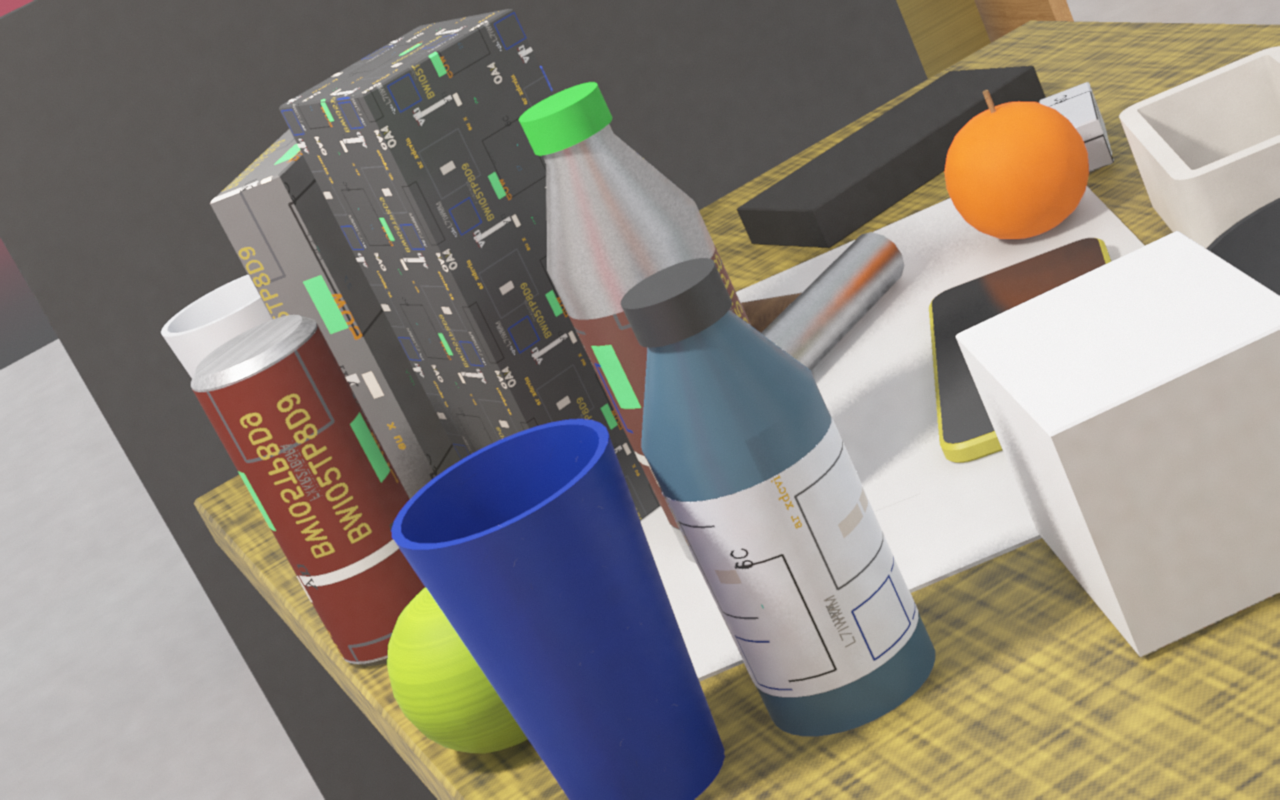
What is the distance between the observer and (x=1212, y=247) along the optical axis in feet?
2.59

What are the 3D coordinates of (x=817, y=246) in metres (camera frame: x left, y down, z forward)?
(-0.088, -0.076, 1.068)

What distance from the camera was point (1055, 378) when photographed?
2.022 ft

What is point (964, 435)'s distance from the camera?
775 mm

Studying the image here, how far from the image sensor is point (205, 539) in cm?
132.8

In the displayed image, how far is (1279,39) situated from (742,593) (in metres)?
0.56

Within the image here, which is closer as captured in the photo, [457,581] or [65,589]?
[457,581]

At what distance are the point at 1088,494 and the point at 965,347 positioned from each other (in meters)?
0.09

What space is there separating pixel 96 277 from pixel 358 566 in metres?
0.52

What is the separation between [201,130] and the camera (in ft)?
4.21

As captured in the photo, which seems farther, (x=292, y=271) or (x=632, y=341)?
(x=292, y=271)

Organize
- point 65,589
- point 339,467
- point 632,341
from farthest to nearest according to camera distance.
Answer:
point 65,589, point 339,467, point 632,341

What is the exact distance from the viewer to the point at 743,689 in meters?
0.70

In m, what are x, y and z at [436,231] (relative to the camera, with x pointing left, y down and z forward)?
(0.075, -0.062, 0.795)

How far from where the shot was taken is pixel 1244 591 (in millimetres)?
608

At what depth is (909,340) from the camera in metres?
0.90

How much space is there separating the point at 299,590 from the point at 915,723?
0.39m
